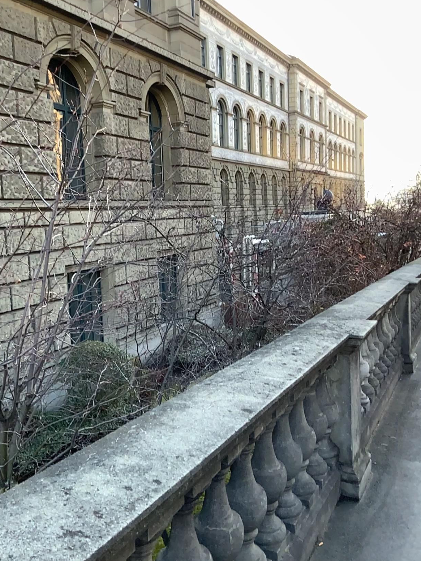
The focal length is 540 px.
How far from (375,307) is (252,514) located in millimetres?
2058

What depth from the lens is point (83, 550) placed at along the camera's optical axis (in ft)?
3.51

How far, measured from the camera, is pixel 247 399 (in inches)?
77.7

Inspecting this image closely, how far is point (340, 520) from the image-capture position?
10.4ft

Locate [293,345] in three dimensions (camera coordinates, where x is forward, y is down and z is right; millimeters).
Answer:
(2755, 328, 420)

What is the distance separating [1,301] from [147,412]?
654 mm

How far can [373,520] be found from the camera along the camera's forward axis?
316 centimetres

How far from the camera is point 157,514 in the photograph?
133cm

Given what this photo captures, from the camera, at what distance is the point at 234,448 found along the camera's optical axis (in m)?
1.92

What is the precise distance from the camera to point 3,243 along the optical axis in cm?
168

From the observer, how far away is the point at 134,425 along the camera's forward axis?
1.71 meters

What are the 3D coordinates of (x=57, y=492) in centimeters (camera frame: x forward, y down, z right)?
(129, 49, -35)

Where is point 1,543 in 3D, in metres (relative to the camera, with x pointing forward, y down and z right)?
(1.08, 0.51, -0.41)

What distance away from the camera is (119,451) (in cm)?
150

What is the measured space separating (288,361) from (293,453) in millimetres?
606

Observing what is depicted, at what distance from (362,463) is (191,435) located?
2.55 metres

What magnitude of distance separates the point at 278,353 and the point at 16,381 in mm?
1258
